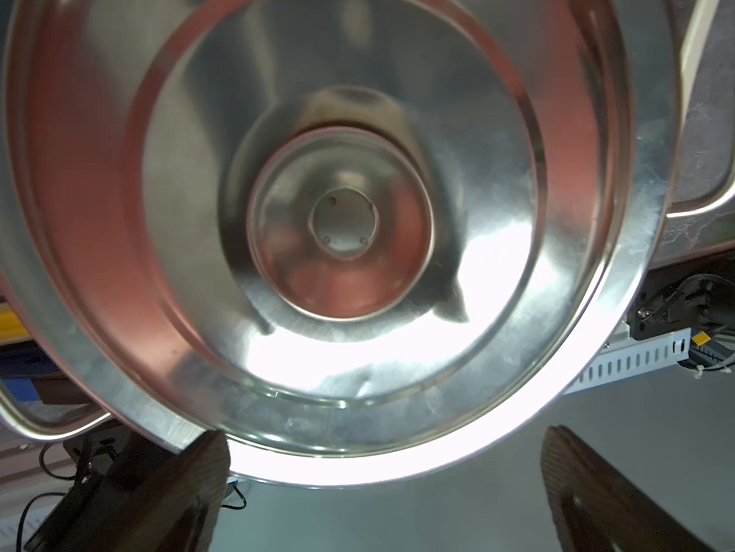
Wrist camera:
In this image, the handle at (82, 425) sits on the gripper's left.
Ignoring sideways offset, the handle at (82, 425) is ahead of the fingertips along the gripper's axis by 3.6 centimetres.
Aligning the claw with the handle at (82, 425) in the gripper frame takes 13.4 centimetres left and 3.9 centimetres down.
